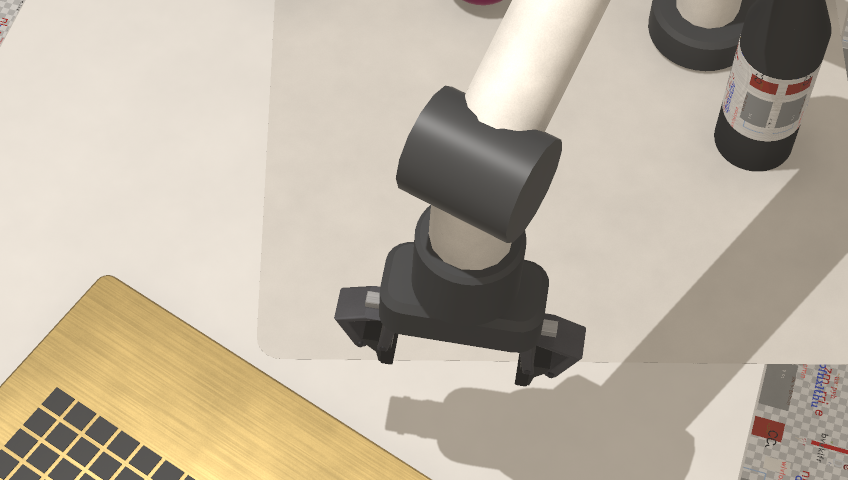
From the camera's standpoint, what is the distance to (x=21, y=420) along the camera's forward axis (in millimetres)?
1239

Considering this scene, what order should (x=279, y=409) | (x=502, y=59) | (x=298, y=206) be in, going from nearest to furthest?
(x=502, y=59) < (x=279, y=409) < (x=298, y=206)

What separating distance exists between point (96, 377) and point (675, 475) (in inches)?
15.81

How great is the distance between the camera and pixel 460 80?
1.41 meters

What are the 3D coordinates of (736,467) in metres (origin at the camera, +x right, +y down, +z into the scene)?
(0.213, 0.155, 1.246)

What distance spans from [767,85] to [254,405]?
1.384 feet

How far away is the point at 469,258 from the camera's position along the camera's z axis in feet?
3.43

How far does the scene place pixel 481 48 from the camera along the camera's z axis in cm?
142.9

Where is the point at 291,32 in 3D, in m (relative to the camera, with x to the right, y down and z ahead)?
(-0.104, -0.163, 1.433)

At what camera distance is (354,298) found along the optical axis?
1152 millimetres

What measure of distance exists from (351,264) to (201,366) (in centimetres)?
13.7

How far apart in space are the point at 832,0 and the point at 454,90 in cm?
56.3

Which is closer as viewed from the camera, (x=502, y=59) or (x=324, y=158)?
(x=502, y=59)

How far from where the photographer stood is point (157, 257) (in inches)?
52.09

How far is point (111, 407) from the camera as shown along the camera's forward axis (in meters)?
1.25

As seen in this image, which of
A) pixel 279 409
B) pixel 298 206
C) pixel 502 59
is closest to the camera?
pixel 502 59

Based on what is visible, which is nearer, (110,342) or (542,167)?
(542,167)

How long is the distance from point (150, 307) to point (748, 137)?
0.45 m

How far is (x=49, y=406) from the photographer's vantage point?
124.4cm

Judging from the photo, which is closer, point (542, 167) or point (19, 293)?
point (542, 167)

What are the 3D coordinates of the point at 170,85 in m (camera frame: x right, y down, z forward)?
(-0.195, -0.119, 1.404)

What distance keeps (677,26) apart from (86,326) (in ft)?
1.64

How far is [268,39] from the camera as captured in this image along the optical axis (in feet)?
4.69
